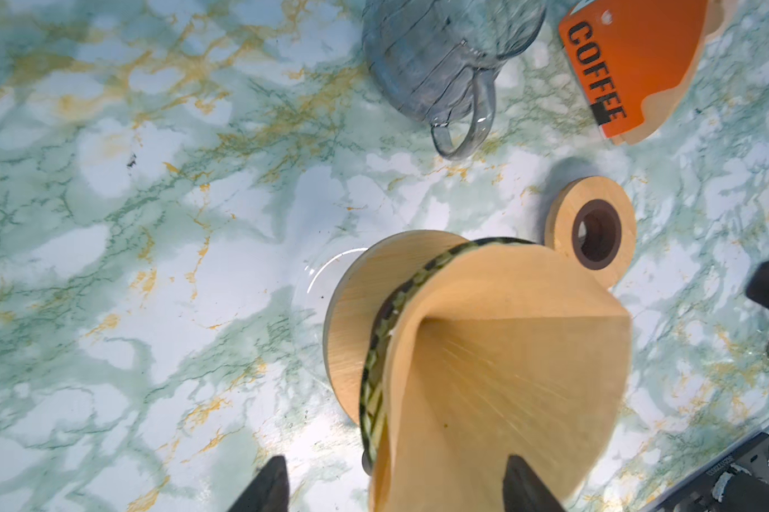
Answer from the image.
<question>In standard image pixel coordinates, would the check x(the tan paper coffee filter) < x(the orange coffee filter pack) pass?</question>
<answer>Yes</answer>
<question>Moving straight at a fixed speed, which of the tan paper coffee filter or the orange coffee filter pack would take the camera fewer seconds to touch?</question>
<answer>The tan paper coffee filter</answer>
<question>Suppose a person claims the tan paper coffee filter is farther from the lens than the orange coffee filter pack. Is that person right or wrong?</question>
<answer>Wrong</answer>
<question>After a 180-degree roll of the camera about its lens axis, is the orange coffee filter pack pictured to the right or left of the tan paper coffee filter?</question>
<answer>Left</answer>
